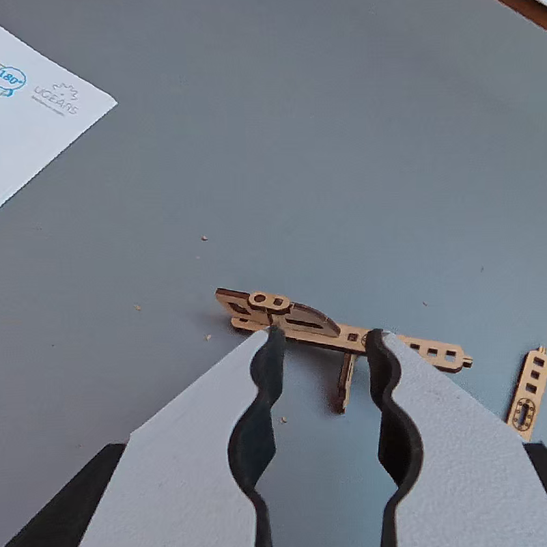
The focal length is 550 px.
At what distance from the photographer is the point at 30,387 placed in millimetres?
185

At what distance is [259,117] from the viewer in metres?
0.26

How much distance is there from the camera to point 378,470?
6.91 inches

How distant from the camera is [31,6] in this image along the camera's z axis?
0.912 ft

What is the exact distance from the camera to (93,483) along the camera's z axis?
86 mm

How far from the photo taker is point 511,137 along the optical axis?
10.40 inches
